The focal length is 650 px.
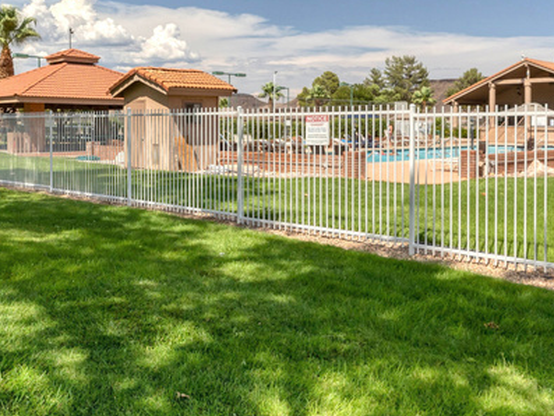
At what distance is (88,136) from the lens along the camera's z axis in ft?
47.5

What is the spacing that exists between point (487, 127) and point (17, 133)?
1287 cm

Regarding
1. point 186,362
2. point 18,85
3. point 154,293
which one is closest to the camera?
point 186,362

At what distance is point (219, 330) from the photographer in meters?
5.24

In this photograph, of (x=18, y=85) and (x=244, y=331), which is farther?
(x=18, y=85)

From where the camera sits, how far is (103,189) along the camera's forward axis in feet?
46.9

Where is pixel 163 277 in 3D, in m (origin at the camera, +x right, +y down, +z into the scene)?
(-1.17, 0.71, 6.97)

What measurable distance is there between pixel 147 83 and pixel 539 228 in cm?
1620

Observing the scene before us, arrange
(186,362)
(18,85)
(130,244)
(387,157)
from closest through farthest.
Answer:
(186,362) → (130,244) → (387,157) → (18,85)

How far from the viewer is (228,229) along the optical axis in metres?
10.2

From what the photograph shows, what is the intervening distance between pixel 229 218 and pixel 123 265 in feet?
13.3

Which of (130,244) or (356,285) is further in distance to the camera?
(130,244)

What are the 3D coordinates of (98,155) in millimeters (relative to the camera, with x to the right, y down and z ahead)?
(-3840, -1169, 14393)

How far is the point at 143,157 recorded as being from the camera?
13.2m

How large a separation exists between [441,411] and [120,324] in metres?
2.75

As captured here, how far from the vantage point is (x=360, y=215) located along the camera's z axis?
10347 millimetres

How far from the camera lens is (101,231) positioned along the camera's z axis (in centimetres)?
993

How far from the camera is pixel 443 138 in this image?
870 cm

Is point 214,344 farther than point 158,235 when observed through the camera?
No

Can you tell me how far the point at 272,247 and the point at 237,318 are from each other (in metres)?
3.20

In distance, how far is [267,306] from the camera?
5.92 m

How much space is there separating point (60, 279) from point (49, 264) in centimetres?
81

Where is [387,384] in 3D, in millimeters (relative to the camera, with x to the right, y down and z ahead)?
(710, 1111, 4114)
